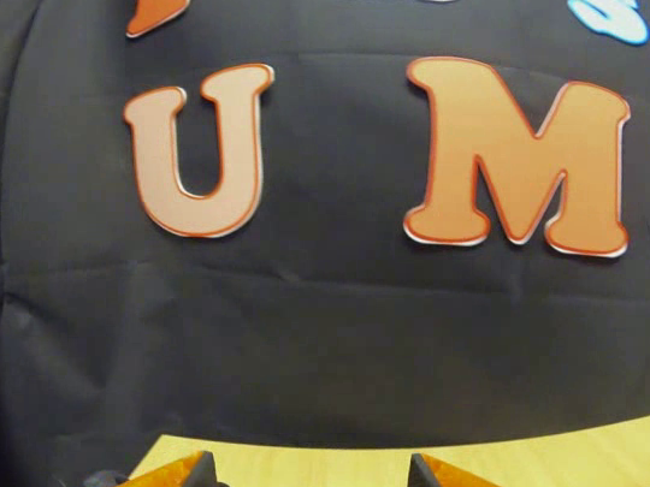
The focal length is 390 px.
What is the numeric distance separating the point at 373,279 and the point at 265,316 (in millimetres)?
198

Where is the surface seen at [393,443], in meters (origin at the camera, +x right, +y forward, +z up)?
(0.136, 0.644, -0.435)

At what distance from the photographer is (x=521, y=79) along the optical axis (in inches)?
21.66

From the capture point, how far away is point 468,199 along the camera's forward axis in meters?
0.58

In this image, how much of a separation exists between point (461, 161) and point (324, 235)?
25.8cm

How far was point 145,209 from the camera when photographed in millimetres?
680

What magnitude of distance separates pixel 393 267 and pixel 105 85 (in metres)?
0.70

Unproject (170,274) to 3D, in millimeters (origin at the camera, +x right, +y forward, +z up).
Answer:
(-290, 680, -61)

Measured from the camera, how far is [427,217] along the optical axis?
0.59 meters

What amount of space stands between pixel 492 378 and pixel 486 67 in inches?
24.40

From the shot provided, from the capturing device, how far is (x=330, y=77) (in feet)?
1.93

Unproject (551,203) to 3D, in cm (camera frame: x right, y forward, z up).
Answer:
(37.7, 56.4, 8.8)

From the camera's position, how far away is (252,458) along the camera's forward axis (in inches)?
23.11

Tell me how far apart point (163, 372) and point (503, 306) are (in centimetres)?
66.3

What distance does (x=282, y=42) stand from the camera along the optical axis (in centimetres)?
59.3

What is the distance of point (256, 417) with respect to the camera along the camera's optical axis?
0.66 m

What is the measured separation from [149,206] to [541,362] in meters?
0.80

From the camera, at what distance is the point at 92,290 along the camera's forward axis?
68.3 cm
